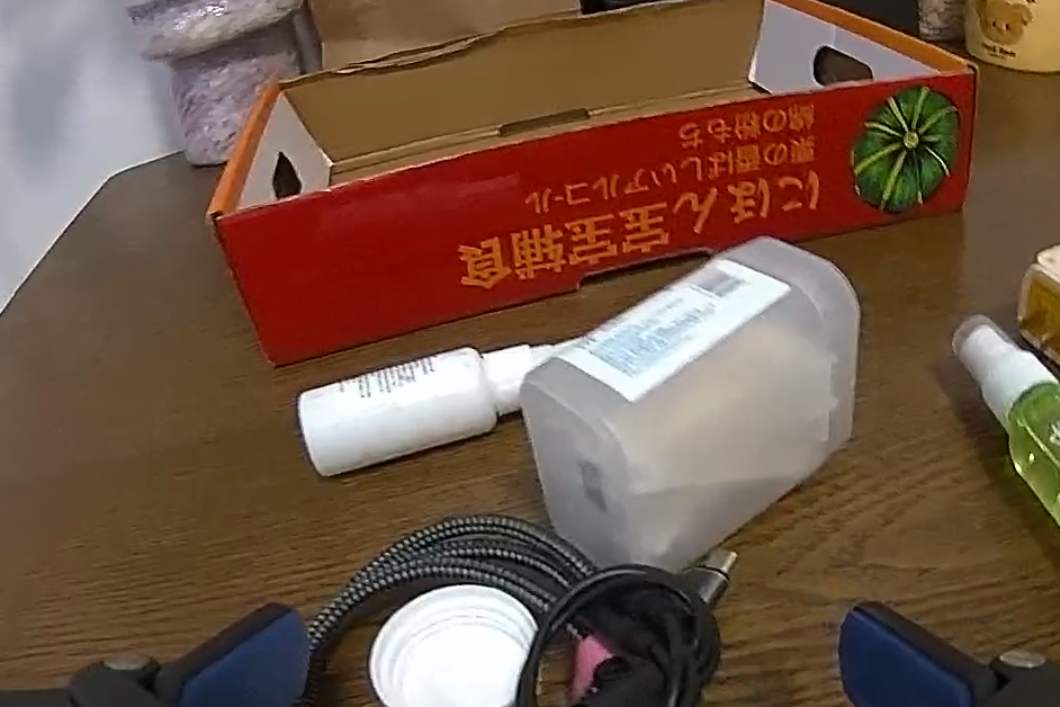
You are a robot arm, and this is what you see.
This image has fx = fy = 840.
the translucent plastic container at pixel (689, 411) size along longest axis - 9.5 centimetres
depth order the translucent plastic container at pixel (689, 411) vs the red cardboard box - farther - the red cardboard box
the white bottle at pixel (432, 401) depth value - 26.2 centimetres
